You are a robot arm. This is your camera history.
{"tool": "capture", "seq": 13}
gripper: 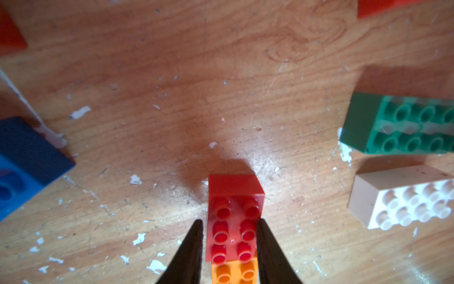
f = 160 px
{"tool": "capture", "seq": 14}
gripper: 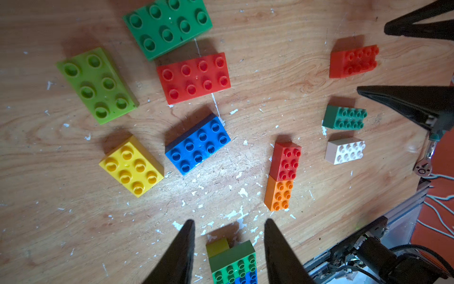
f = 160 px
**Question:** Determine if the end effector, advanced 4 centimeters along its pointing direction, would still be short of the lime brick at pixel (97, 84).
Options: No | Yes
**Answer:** Yes

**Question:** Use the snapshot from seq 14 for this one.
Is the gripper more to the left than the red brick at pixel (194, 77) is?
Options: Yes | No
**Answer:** No

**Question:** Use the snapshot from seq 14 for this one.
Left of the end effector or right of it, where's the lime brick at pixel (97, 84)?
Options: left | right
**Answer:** left

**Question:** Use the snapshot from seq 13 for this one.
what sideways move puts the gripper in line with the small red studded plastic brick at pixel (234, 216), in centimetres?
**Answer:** right: 0.3 centimeters

